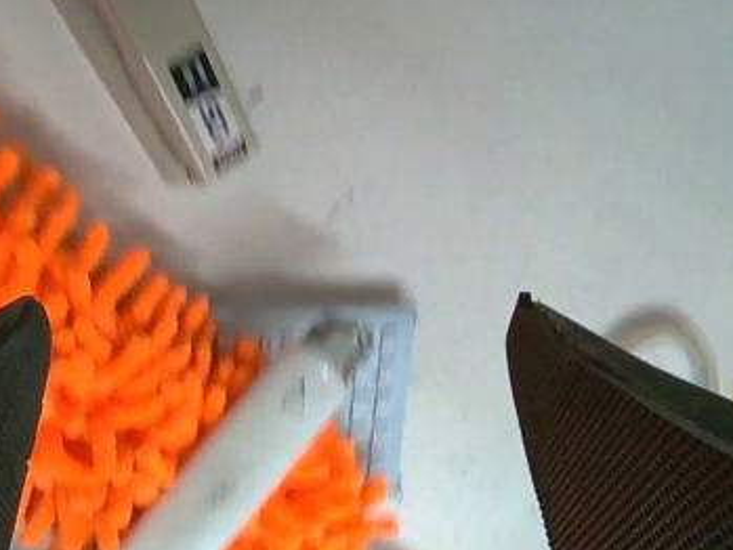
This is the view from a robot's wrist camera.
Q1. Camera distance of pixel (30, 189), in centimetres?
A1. 23.7 centimetres

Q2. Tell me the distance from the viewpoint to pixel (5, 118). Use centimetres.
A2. 25.8 centimetres

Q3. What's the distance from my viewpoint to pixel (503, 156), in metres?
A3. 0.363 metres

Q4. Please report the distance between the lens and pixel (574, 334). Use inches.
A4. 5.0 inches

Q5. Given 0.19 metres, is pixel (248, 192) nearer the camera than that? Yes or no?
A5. no

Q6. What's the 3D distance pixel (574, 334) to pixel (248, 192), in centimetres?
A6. 19.8 centimetres

